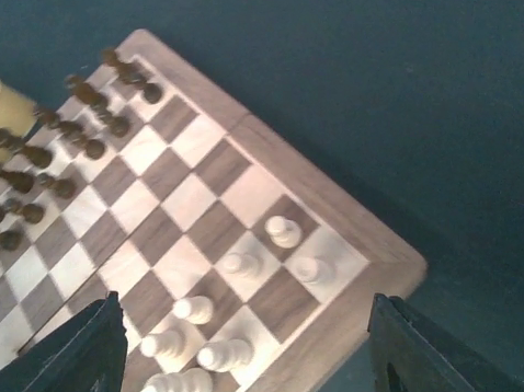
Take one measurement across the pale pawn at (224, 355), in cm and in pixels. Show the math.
True size: about 1.4 cm
Edge pixels: (222, 340), (227, 371)
Apparent size = sqrt((227 - 222)^2 + (371 - 340)^2) = 31 px
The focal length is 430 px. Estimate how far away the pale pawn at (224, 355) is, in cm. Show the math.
Distance = focal length * true size / apparent size = 430 * 1.4 / 31 = 19.4 cm
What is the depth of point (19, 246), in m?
0.32
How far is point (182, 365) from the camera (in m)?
0.24
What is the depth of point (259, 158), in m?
0.27
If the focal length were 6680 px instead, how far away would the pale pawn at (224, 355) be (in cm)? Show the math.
Distance = focal length * true size / apparent size = 6680 * 1.4 / 31 = 301.7 cm
